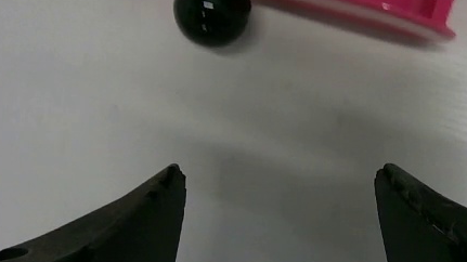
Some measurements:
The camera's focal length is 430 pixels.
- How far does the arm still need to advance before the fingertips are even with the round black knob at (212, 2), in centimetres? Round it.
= 5
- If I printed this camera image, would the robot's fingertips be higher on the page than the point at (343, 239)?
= yes
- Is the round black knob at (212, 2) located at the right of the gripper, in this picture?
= no
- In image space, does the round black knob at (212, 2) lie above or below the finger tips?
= above
